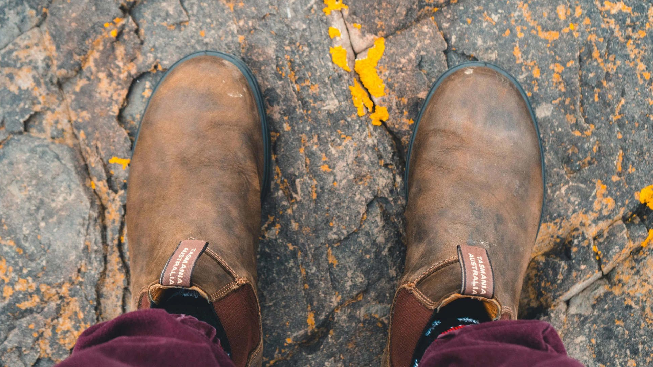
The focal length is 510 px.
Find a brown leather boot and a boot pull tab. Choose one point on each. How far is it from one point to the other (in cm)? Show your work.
Brown leather boot: pixel (465, 206), depth ≈ 41.5 cm
Boot pull tab: pixel (476, 271), depth ≈ 36.0 cm
Gap in the image plane ≈ 4.5 cm
Depth gap = 41.5 − 36.0 = 5.5 cm
Straight-line distance = √(gap in the image plane² + depth gap²) = √(4.5² + 5.5²) = 7.1 cm
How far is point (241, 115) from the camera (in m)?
0.419
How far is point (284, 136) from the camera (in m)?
0.433
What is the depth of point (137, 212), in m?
0.413
